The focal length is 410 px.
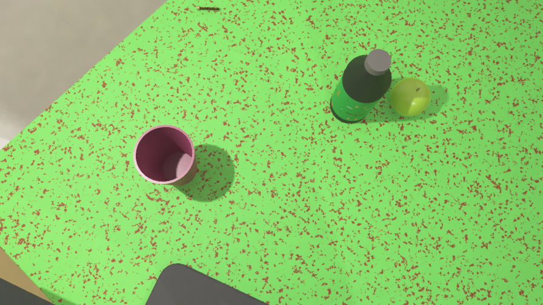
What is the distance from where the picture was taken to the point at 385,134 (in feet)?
2.15

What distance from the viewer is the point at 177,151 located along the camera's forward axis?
629mm

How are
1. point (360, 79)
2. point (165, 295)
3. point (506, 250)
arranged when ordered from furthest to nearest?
1. point (506, 250)
2. point (165, 295)
3. point (360, 79)

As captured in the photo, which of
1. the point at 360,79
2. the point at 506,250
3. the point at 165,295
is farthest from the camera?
the point at 506,250

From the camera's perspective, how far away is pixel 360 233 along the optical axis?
0.62 m

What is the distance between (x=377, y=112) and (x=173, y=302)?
0.43 m

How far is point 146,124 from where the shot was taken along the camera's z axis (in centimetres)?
64.5

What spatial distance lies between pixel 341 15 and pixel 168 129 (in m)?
0.36

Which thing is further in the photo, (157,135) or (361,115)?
(361,115)

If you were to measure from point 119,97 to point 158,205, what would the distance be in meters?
0.19

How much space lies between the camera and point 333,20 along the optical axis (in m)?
0.69

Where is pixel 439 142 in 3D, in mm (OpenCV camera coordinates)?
(270, -16, 654)

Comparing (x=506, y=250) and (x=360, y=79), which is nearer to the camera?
(x=360, y=79)

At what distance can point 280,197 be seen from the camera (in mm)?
627

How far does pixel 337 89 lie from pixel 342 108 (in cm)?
2.9

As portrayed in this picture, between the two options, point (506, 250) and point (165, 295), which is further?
point (506, 250)

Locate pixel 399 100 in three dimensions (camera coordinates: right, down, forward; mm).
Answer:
(195, -80, 620)

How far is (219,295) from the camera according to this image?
0.58 m

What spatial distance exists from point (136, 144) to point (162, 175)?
0.10m

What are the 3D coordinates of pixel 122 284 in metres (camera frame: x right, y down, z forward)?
(-0.218, 0.192, 0.592)

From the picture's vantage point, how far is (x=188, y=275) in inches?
23.16

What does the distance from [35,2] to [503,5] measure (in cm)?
95.0

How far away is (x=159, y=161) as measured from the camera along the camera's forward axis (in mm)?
609
